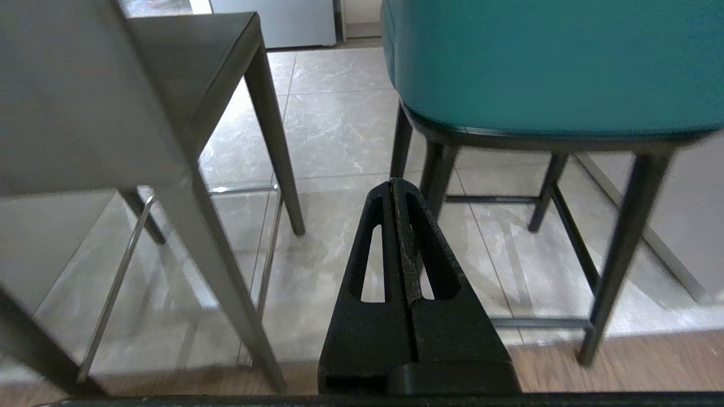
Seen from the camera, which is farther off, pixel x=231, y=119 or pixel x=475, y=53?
Pixel x=231, y=119.

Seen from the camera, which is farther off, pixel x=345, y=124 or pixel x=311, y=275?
Pixel x=345, y=124.

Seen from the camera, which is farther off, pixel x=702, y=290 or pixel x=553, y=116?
Pixel x=702, y=290.

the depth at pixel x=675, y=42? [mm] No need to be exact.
279 mm.

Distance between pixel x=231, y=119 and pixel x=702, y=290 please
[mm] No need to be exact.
It comes to 1498 mm.

